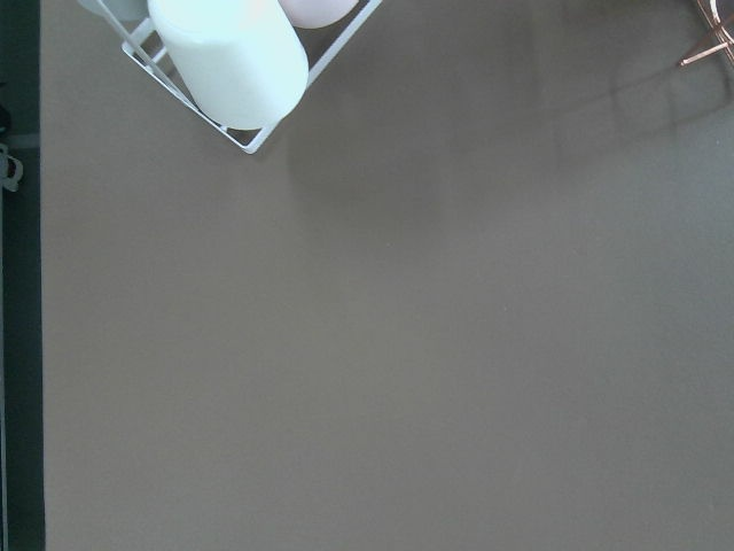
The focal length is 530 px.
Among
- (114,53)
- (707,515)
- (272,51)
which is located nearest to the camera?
(272,51)

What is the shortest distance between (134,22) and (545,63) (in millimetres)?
324

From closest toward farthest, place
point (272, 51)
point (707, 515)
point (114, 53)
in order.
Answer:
1. point (272, 51)
2. point (707, 515)
3. point (114, 53)

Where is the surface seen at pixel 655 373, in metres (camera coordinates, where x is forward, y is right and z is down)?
(0.390, 0.210, 0.069)

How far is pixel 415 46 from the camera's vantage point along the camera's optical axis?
416 millimetres

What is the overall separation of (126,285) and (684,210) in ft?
1.40

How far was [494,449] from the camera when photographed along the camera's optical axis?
1.280 ft

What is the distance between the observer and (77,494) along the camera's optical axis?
0.40 metres

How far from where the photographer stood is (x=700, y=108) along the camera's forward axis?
1.323 feet

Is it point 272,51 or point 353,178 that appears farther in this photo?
point 353,178

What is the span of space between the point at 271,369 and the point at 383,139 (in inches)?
7.67

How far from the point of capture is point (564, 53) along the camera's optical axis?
1.347 feet

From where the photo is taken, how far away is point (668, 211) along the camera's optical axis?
0.40 m

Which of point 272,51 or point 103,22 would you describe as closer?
point 272,51

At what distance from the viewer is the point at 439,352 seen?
1.303 ft

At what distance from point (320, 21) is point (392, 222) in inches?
5.77

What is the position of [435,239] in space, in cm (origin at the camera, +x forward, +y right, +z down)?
(40.4, 5.1, -3.0)

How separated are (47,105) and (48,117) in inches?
0.41

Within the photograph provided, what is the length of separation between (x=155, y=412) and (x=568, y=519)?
0.31 metres

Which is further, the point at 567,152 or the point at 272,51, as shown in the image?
the point at 567,152

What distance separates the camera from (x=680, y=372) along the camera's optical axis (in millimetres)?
389

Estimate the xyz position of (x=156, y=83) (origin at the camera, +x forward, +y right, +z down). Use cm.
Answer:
(42.2, -16.7, -15.5)

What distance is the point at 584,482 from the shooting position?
38.6 cm
